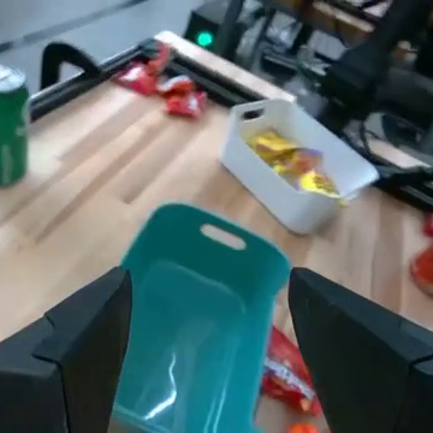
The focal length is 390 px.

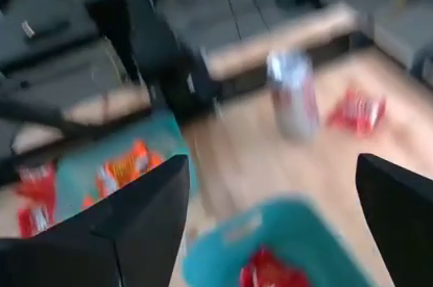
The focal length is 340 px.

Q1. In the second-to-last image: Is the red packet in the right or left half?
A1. right

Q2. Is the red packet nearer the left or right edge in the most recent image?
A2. right

